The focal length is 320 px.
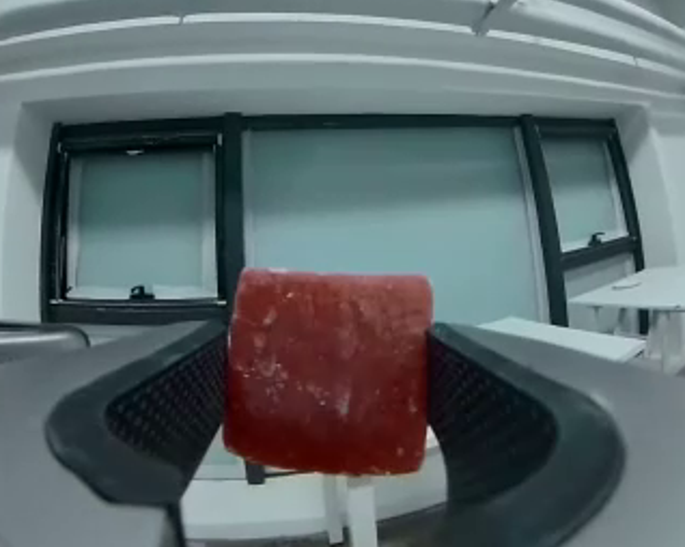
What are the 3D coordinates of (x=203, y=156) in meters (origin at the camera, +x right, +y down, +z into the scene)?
(-0.651, -0.519, 1.364)

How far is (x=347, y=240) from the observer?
5.057 feet

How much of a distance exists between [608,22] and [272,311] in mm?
2082

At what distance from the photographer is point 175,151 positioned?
1323 mm

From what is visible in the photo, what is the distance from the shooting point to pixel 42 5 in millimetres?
581

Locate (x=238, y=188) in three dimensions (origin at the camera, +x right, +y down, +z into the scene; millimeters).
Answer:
(-449, -349, 1321)

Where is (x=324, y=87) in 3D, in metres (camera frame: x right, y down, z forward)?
(-0.067, -0.727, 1.139)

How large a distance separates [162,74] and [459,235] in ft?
5.221

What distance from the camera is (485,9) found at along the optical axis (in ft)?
3.091

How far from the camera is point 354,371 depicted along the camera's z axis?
100 mm

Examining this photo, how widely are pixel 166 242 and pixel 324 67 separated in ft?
3.447

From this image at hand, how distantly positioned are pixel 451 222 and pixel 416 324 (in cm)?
166.2

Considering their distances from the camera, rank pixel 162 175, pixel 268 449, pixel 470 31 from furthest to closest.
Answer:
1. pixel 162 175
2. pixel 470 31
3. pixel 268 449

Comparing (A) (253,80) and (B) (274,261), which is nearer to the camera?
(A) (253,80)

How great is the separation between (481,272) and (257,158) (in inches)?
50.70

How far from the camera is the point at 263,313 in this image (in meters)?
0.102

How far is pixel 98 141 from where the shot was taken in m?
1.186

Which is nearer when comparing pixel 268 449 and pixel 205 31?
pixel 268 449

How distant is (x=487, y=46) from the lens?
1232 mm

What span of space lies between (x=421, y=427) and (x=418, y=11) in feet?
4.372

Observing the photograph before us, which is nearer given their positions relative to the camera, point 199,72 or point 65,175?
point 199,72

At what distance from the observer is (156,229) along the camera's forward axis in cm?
136.9

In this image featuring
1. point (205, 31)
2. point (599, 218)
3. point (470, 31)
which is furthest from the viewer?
point (599, 218)
